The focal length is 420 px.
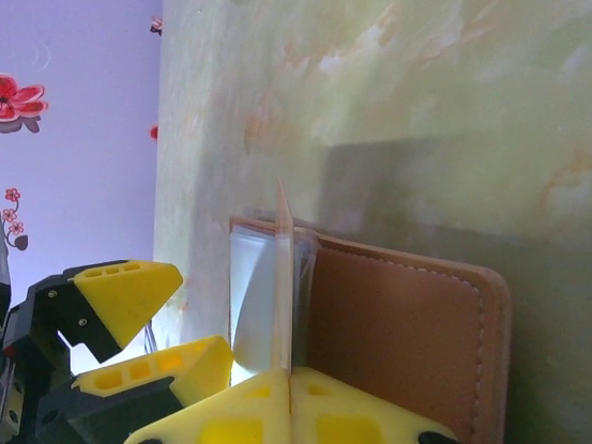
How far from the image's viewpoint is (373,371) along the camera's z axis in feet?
0.291

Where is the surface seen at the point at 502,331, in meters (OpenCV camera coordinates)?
(0.032, 0.017, 0.066)

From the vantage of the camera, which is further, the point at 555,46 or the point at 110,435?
the point at 110,435

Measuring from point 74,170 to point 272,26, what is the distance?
0.575 meters

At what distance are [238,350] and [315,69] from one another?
0.409 feet

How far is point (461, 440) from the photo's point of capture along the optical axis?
0.068 m

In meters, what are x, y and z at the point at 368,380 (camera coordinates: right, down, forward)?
(0.016, 0.034, 0.089)

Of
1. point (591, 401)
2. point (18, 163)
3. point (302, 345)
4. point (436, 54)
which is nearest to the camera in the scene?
point (591, 401)

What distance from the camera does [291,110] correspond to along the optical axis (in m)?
0.162

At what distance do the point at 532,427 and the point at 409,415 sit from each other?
20 mm

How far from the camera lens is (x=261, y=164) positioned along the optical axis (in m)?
0.192

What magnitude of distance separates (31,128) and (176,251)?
1.266ft

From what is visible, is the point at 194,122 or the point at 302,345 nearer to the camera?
the point at 302,345

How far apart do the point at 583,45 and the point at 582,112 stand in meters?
0.010

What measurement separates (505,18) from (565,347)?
0.057m

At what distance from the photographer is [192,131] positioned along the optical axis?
1.166 feet

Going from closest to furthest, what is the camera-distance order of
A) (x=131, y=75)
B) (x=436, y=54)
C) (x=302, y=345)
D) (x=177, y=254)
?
(x=436, y=54)
(x=302, y=345)
(x=177, y=254)
(x=131, y=75)

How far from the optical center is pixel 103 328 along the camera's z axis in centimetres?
25.7

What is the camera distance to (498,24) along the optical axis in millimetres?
77

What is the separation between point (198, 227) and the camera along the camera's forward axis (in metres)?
0.320

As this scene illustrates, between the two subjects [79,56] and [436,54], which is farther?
[79,56]

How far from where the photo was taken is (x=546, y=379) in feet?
0.219

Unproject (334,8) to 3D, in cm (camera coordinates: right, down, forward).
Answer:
(1.2, -6.9, 13.4)
